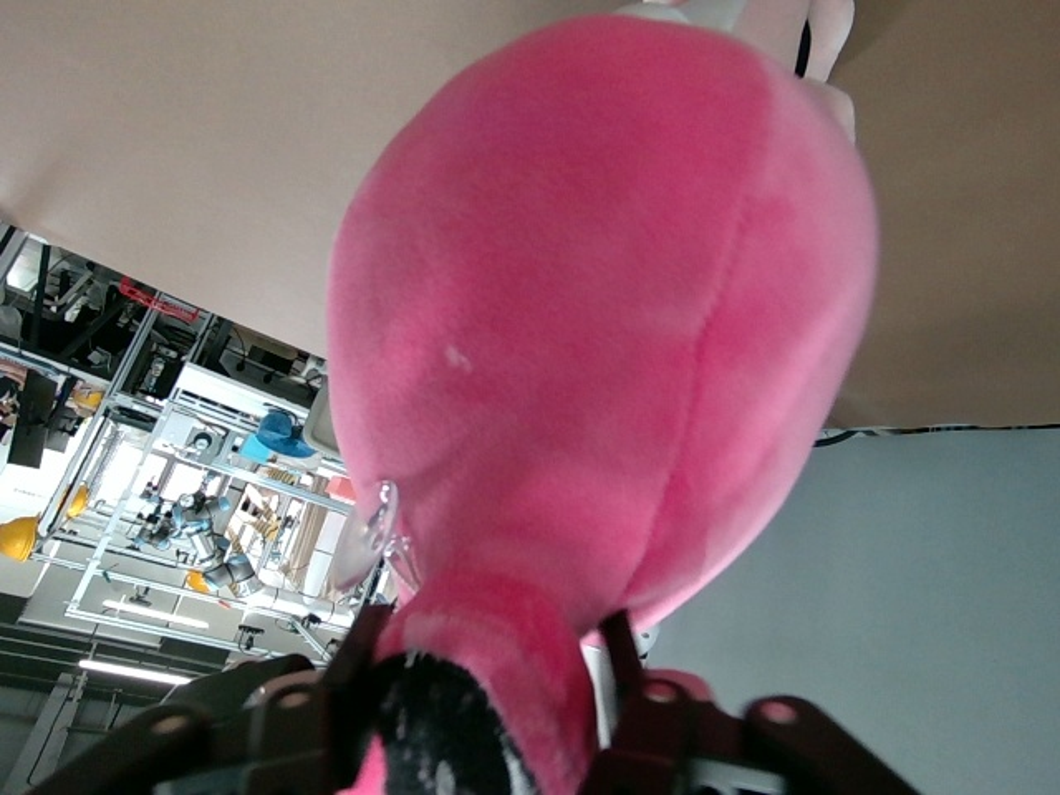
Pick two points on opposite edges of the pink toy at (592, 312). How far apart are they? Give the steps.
True span ≈ 13.2 cm
Opposite edges: (416, 559), (774, 61)
Span in pixels = √((774 - 416)² + (559 - 61)²) = 613 px
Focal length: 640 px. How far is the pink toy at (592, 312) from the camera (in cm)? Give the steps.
Depth = focal length × true span / span in pixels = 640 × 13.2 / 613 = 13.8 cm
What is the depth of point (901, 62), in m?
0.37
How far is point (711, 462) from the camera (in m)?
0.14
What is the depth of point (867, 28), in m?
0.35
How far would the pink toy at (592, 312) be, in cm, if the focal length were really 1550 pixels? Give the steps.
Depth = focal length × true span / span in pixels = 1550 × 13.2 / 613 = 33.4 cm
